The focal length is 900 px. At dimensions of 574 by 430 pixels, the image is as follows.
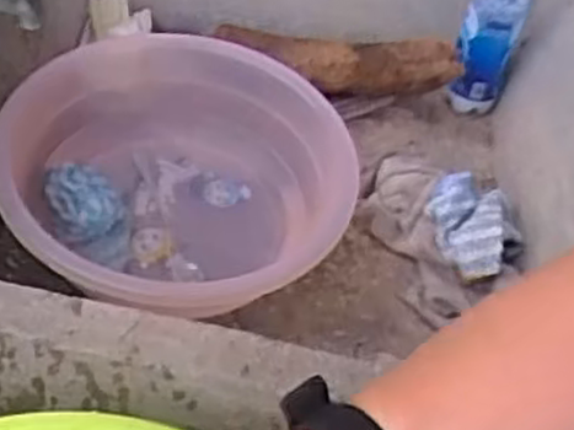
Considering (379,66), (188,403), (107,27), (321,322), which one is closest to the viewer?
(188,403)

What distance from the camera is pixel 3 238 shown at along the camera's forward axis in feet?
3.23

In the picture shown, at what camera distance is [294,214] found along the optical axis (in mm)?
1084

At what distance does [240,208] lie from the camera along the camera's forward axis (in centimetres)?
106.5

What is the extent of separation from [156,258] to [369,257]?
24.7 centimetres

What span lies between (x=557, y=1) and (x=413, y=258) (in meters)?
0.41

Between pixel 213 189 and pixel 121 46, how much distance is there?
21.9 centimetres

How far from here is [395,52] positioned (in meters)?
1.17

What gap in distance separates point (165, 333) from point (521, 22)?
70.6cm

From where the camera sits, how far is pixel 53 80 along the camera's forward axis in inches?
40.49

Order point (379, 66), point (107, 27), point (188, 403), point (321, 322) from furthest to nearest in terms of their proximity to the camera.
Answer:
1. point (107, 27)
2. point (379, 66)
3. point (321, 322)
4. point (188, 403)

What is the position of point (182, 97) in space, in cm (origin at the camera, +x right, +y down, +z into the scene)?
(-13.6, -15.2, 115.5)

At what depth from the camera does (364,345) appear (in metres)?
0.95

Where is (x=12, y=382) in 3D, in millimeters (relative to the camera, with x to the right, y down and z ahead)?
(-205, 125, 673)

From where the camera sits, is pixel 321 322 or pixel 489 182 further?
pixel 489 182

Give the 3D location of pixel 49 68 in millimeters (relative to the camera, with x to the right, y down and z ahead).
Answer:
(-279, -172, 1027)

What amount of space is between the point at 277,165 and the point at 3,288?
56.2 cm

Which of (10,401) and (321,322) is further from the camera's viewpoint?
(321,322)

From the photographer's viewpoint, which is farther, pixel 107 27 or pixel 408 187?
pixel 107 27

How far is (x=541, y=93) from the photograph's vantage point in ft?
3.65

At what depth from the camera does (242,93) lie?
117.7cm

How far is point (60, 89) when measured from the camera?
104.0 cm
